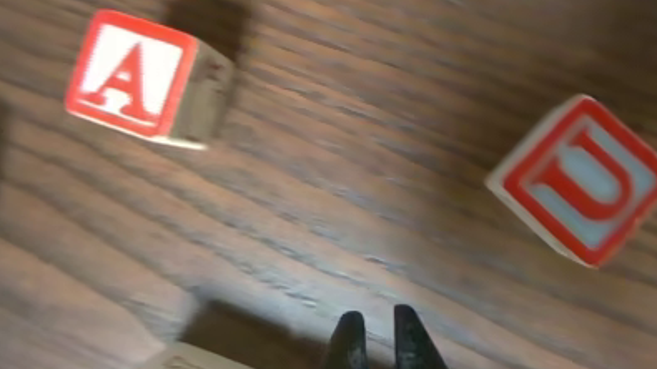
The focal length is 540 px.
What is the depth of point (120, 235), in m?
0.17
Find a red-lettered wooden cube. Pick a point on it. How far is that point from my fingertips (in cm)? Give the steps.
Where the fingertips would meet: pixel (362, 356), depth ≈ 9.5 cm
Red-lettered wooden cube: pixel (581, 180), depth ≈ 12.5 cm
Forward = object depth - fingertip depth = 12.5 - 9.5 = 3.0 cm
Right of the fingertips ≈ 5.1 cm
Down from the fingertips ≈ -3.0 cm
Total distance = √(forward² + right² + down²) = √(3.0² + 5.1² + (-3.0)²) = 6.6 cm
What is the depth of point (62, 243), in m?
0.17
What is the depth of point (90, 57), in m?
0.14
